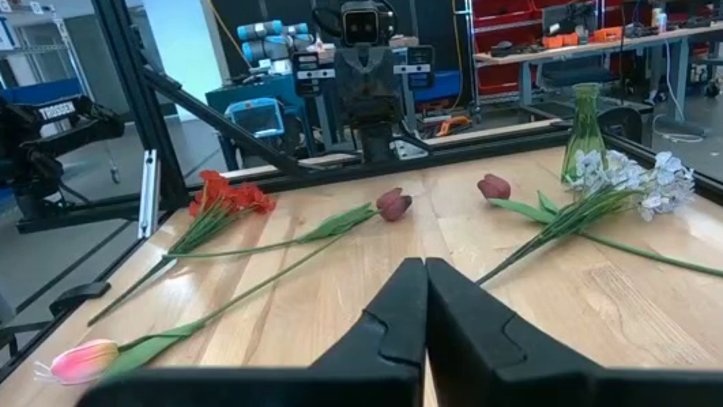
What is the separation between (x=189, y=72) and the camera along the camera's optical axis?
16.934 ft

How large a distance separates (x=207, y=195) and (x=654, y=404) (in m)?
0.701

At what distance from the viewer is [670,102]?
10.956 feet

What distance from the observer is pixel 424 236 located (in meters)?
0.521

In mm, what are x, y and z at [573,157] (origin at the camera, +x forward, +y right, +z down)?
(569, 283, -62)

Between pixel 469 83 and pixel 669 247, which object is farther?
pixel 469 83

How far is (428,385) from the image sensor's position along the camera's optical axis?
1.004 feet

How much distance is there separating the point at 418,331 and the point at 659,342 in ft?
1.053

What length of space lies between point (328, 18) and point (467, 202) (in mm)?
322

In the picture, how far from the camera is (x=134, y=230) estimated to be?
780 mm

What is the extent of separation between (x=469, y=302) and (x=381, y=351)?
0.94 inches

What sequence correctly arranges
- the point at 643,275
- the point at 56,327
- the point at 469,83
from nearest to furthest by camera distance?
1. the point at 643,275
2. the point at 56,327
3. the point at 469,83

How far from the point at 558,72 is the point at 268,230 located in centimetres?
303.5

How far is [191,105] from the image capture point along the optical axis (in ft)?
2.337

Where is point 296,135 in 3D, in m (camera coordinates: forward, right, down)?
(2.807, -0.409, -0.431)

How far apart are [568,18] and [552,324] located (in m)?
3.341

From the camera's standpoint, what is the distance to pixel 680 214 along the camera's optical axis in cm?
45.8

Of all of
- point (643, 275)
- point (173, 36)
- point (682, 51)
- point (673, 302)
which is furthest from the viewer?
point (173, 36)

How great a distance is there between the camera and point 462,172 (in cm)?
70.6

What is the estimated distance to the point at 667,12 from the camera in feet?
10.370

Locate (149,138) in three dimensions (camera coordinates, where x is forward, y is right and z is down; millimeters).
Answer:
(726, -342, -106)

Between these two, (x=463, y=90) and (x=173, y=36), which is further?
(x=173, y=36)
